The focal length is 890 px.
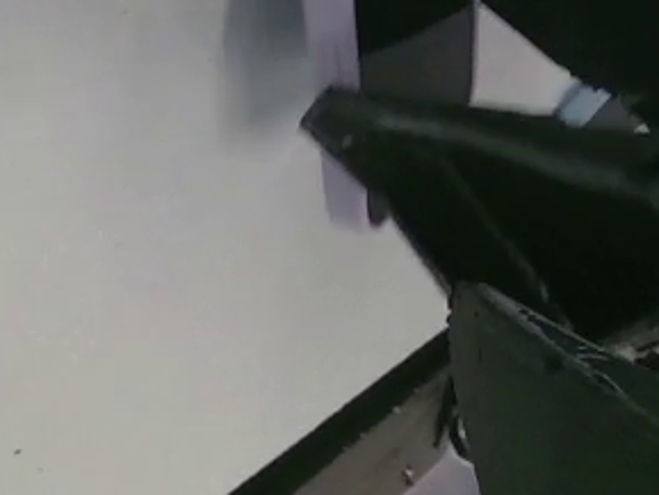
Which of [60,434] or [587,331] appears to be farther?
[60,434]

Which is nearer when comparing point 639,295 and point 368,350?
point 639,295

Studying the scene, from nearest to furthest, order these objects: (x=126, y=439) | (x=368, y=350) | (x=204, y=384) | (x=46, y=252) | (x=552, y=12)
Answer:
(x=46, y=252)
(x=552, y=12)
(x=126, y=439)
(x=204, y=384)
(x=368, y=350)

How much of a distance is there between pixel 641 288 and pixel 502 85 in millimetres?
215

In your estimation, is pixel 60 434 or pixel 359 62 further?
pixel 60 434

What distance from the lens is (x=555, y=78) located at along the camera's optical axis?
0.429 m

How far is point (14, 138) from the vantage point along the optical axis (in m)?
0.179

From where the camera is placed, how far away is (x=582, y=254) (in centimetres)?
19.3

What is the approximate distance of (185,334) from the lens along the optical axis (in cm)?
27.9

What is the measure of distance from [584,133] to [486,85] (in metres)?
0.194

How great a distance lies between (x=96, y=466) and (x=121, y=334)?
0.179ft

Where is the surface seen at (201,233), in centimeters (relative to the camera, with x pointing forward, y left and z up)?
(25.7, 3.7, 0.4)

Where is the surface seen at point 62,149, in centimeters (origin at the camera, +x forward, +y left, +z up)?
(19.2, 6.0, 2.2)

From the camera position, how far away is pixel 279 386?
0.361 meters

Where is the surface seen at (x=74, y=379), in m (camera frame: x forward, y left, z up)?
(0.243, 0.071, -0.037)

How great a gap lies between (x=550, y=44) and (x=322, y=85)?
0.084 meters

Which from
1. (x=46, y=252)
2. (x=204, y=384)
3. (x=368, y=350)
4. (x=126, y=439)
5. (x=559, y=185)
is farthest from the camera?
(x=368, y=350)

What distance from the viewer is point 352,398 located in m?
0.453

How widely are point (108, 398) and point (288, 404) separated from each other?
0.421ft

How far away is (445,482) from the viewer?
0.708 metres

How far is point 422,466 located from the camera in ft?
1.995

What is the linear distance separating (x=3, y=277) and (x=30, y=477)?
0.266 feet

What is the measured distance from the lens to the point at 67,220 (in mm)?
206
